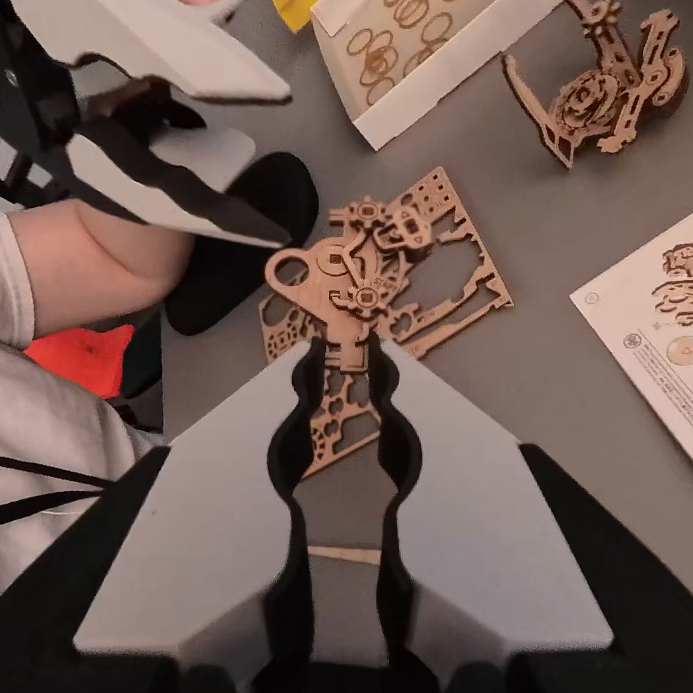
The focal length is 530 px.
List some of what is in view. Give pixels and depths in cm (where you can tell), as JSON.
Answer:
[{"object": "white cardboard tray", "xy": [367, 110]}, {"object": "small wooden sub-assembly", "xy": [349, 275], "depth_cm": 15.6}, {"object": "punched-out wooden sheet", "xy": [457, 283], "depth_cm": 33.7}, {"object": "grey table", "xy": [573, 193], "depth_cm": 31.3}, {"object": "partly built wooden model", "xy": [600, 83], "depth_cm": 30.7}]

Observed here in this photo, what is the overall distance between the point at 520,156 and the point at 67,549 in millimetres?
343

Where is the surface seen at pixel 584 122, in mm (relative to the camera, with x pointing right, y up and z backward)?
(134, 124, -311)

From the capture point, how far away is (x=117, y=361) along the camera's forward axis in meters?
1.99

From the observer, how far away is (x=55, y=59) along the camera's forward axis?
0.19 metres

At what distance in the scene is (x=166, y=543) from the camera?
7.5 cm

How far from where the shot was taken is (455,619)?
2.51 inches

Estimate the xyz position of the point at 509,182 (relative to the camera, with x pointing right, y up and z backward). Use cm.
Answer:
(10.3, 10.1, -34.4)

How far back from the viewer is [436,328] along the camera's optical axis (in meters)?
0.33

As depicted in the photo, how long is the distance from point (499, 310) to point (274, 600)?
0.27 meters

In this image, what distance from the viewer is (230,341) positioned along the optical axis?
456 mm

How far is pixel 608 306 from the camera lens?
274 millimetres

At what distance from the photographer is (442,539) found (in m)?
0.07
